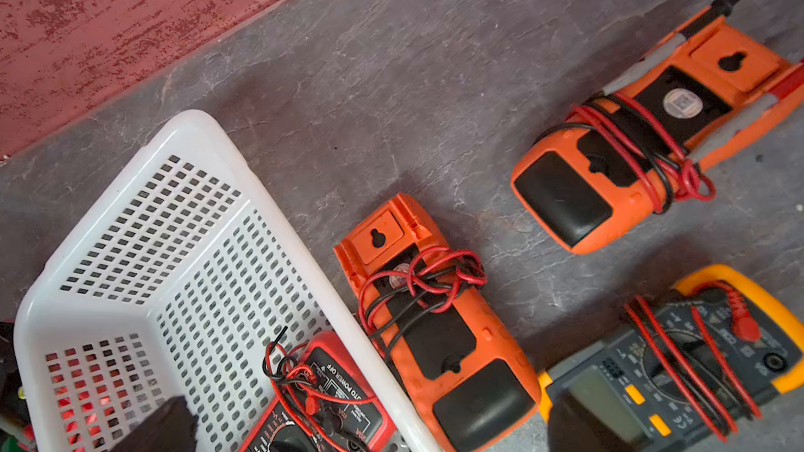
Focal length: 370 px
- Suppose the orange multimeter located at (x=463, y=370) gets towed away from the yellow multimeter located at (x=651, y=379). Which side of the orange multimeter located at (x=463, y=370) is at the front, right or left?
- Left
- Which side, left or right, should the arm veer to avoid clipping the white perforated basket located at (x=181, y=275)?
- Right
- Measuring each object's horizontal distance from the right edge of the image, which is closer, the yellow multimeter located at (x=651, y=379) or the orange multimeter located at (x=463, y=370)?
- The yellow multimeter
